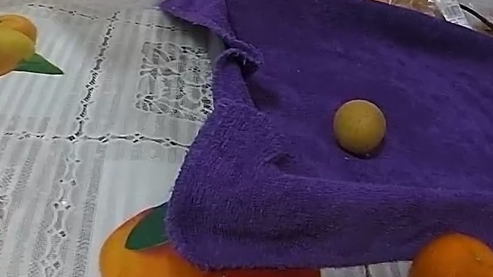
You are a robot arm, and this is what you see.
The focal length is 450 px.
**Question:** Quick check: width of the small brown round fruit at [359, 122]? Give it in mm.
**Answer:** 26 millimetres

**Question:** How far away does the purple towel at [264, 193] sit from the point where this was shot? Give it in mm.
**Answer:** 144 millimetres

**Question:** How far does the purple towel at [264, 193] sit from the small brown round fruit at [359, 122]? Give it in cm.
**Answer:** 8.9 centimetres

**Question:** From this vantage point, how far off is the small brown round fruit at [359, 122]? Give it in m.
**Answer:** 0.213 metres

